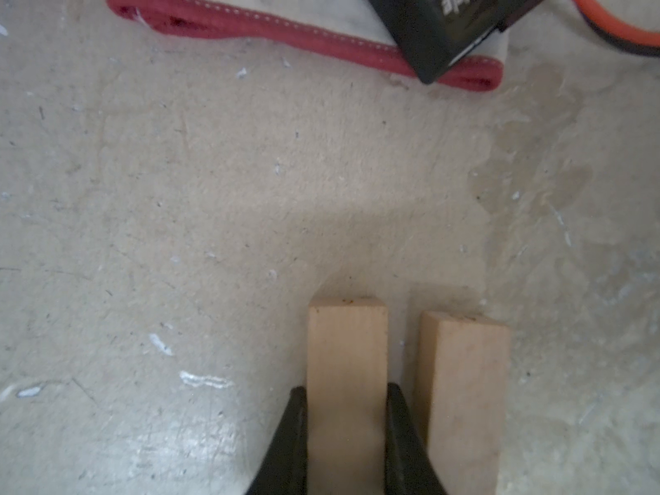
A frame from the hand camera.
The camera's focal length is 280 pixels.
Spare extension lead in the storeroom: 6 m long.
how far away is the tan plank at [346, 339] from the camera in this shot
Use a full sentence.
From the lens, the tan plank at [346, 339] is about 8.4 cm away.
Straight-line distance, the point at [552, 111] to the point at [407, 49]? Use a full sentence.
Measured in 3D, the distance from the point at [552, 111] to the point at [407, 49] is 6.2 cm.
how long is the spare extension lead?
The spare extension lead is 6 m long.
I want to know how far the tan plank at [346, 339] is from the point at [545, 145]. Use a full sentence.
A straight line from the tan plank at [346, 339] to the point at [545, 145] would be 10.0 cm long.
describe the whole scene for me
Two light tan wooden blocks sit side by side on a scuffed, stained surface, with dark gripper fingers on either side of the left one. At the top there's a pale cloth with a red edge and a black boxy object on it. A bit of orange and black cable shows in the top right corner.
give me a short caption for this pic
Gripper at a block on a scuffed surface
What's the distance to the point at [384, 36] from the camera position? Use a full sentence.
Seen from the camera, the point at [384, 36] lies at a depth of 9.3 cm.
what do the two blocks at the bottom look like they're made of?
They look like they're made of wood.
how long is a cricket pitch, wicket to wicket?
22 yards, about 20 m
